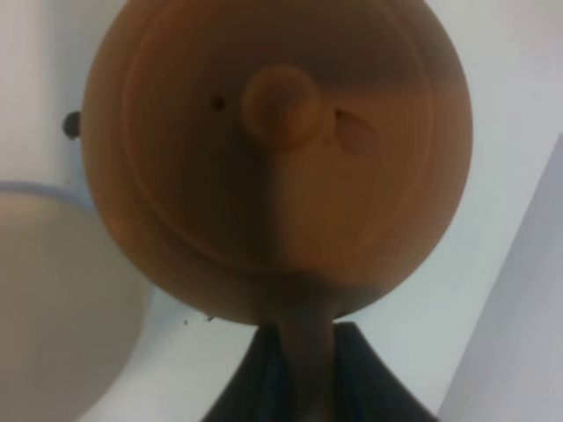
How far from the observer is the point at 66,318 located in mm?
199

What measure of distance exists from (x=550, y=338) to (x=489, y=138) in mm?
221

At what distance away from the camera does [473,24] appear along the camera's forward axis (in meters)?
0.270

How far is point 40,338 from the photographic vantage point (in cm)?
19.6

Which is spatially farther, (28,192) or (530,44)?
(530,44)

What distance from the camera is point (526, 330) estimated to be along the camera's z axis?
46.6 centimetres

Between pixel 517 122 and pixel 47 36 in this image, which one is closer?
pixel 47 36

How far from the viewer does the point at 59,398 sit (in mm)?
214

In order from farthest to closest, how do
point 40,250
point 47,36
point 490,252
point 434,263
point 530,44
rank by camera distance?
point 490,252
point 434,263
point 530,44
point 40,250
point 47,36

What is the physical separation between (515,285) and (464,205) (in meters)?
0.156

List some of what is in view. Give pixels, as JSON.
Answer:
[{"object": "brown teapot", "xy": [277, 149]}]

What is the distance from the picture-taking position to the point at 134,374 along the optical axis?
236 mm

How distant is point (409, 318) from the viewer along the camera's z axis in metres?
0.365

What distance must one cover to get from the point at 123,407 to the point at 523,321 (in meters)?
0.358

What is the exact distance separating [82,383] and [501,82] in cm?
26.5

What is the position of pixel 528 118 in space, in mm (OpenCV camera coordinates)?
(154, -60, 342)

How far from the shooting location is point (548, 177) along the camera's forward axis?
399 mm

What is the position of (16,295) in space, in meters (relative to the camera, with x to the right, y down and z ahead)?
(-0.091, 0.028, 0.184)
